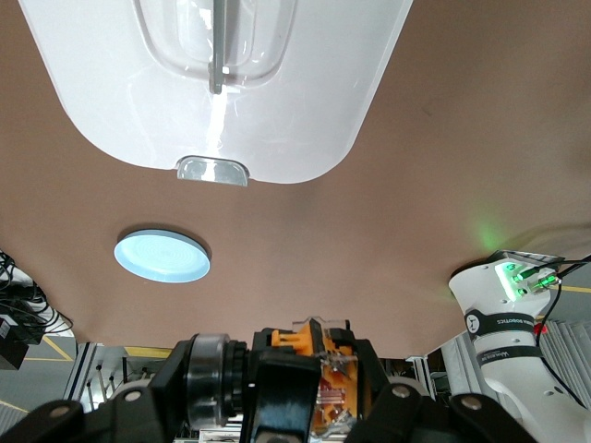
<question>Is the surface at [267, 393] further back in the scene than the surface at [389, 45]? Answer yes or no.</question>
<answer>no</answer>
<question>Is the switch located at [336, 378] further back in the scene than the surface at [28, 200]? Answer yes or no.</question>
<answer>no</answer>
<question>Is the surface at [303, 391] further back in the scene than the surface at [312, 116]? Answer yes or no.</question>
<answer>no</answer>
